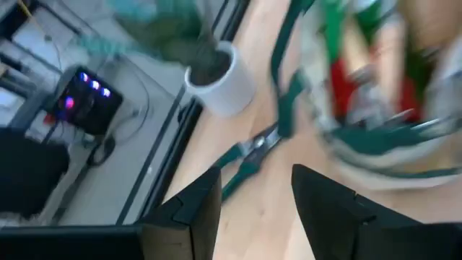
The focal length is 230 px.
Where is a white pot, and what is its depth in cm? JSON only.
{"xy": [225, 96], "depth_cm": 35.0}
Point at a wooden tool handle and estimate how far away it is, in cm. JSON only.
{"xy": [390, 42], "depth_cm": 17.3}
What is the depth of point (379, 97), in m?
0.164
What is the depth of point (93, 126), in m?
2.193
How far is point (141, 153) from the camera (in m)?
1.864
